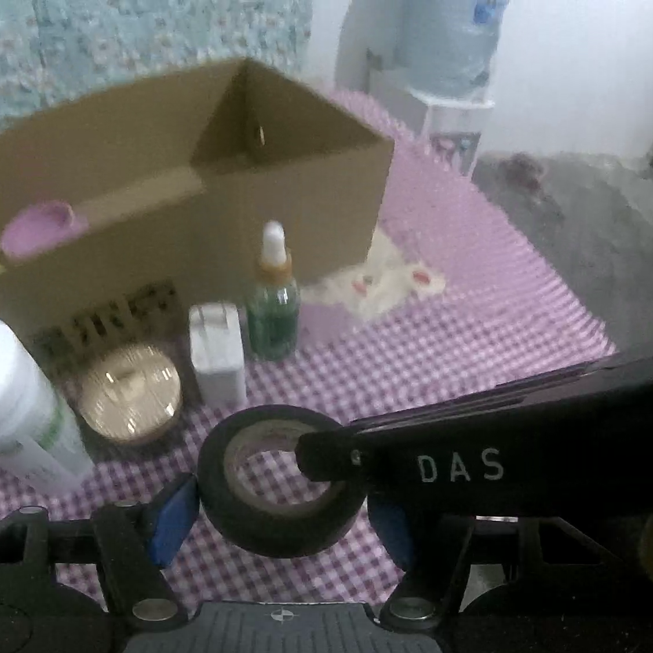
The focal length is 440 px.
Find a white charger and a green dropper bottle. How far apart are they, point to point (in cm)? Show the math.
White charger: pixel (216, 360), depth ≈ 23.4 cm
Green dropper bottle: pixel (274, 302), depth ≈ 24.4 cm
Difference across the image ≈ 4.6 cm
Depth difference = 24.4 − 23.4 = 1.0 cm
Total distance = √(difference across the image² + depth difference²) = √(4.6² + 1.0²) = 4.7 cm
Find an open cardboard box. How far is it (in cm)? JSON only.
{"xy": [167, 215], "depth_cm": 21.1}
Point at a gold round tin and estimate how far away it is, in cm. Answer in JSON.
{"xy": [129, 400], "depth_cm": 22.4}
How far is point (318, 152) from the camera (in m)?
0.322
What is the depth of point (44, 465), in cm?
20.1
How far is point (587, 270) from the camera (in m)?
1.150
